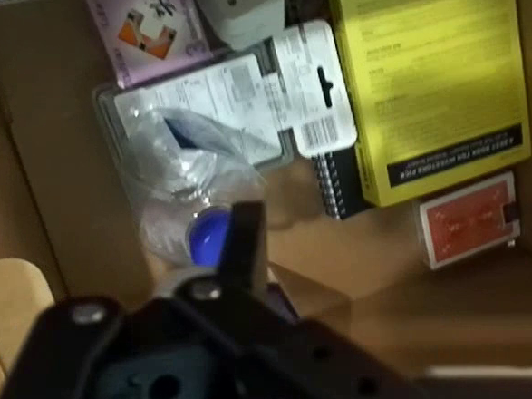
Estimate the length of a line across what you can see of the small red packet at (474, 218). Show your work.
Actual size: about 9.0 cm
Endpoints: (423, 236), (515, 204)
Apparent size = sqrt((515 - 423)^2 + (236 - 204)^2) = 97 px
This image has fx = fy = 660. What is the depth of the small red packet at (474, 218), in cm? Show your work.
Depth = focal length * actual size / apparent size = 660 * 9.0 / 97 = 61.2 cm
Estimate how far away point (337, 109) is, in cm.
49.8
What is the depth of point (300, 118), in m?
0.492
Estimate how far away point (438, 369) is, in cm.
47.9
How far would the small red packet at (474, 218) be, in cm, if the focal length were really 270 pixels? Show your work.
Depth = focal length * actual size / apparent size = 270 * 9.0 / 97 = 25.1 cm
